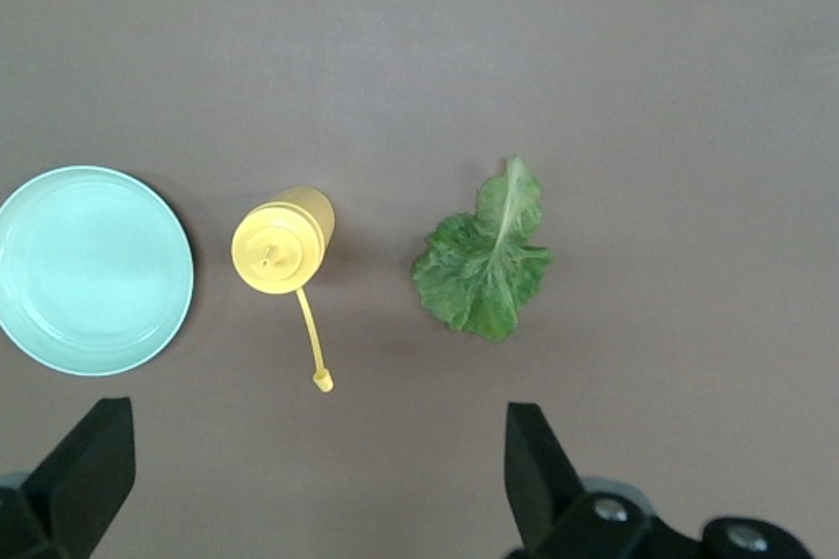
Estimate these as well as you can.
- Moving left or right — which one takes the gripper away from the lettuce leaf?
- left
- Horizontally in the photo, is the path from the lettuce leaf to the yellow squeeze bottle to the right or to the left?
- left
